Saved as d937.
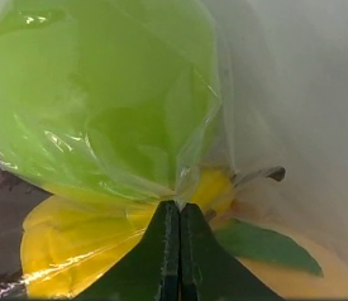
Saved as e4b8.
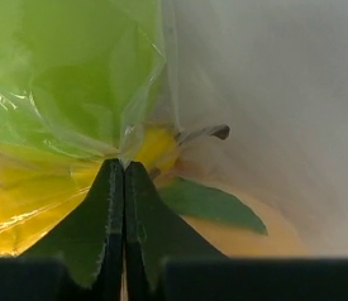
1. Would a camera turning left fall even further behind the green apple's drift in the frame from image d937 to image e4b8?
no
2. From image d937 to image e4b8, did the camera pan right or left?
right
